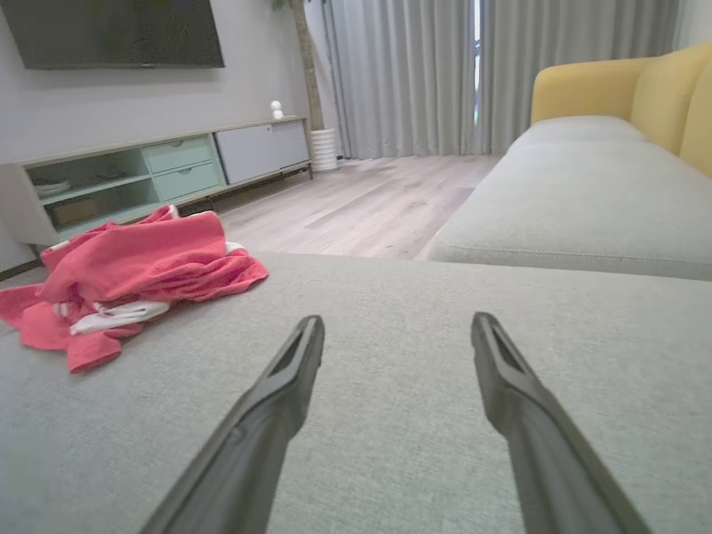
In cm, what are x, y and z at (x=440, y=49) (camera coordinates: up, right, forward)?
(195.3, 76.0, 335.3)

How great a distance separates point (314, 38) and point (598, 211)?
3.791 meters

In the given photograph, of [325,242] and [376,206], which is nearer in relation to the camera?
[325,242]

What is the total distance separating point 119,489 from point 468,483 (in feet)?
0.671

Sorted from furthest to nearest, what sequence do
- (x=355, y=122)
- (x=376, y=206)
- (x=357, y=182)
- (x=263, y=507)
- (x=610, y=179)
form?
1. (x=355, y=122)
2. (x=357, y=182)
3. (x=376, y=206)
4. (x=610, y=179)
5. (x=263, y=507)

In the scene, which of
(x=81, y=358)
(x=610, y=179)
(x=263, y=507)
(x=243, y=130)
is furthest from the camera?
(x=243, y=130)

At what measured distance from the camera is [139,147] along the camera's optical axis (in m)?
2.002

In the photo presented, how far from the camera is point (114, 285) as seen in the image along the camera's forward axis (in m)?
0.365

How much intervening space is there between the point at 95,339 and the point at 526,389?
1.233 feet

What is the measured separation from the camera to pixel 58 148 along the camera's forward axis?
6.623 feet

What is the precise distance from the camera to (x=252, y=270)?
464 mm

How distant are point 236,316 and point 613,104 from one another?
268.8 centimetres

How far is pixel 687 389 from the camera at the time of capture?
0.657ft

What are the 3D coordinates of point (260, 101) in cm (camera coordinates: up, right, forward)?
(133.1, -76.2, 314.5)

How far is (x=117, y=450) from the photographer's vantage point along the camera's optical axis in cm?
24.4

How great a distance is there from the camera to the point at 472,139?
350.1 centimetres

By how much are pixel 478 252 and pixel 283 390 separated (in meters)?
0.548

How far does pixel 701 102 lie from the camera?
3.407ft

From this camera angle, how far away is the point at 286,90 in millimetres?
3395

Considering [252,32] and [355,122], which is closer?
[252,32]

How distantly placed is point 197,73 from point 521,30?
8.308 ft

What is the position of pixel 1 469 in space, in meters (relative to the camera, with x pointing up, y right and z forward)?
(-0.139, -0.245, 0.252)
